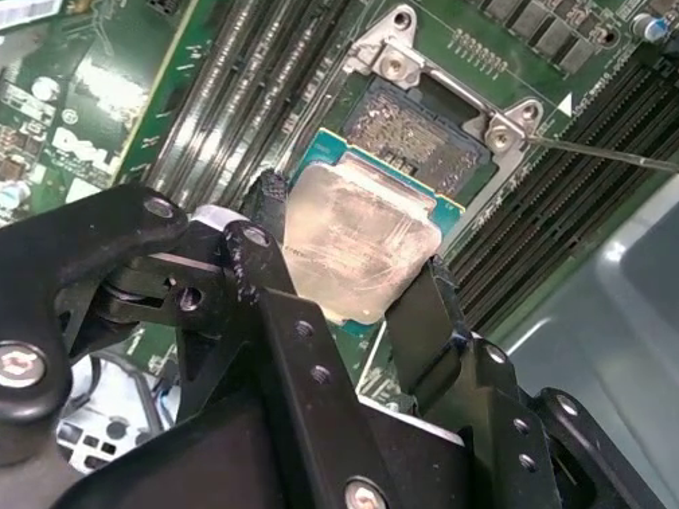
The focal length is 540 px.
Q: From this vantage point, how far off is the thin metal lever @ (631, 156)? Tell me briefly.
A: 194 mm from the camera.
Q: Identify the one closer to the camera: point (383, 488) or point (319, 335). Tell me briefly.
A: Closer: point (383, 488)
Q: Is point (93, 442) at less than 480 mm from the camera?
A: Yes
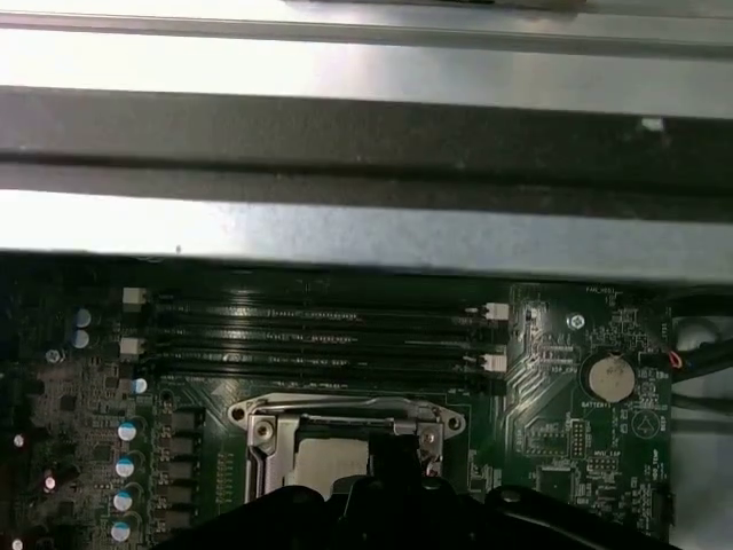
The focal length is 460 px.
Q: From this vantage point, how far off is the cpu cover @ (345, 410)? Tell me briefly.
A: 195 mm from the camera.
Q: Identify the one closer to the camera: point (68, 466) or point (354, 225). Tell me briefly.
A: Closer: point (354, 225)
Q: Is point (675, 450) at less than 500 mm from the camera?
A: Yes
